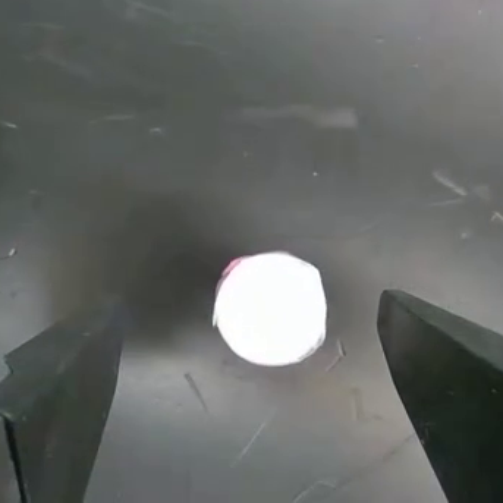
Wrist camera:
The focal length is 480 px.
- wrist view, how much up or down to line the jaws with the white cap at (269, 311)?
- Up: 3mm.
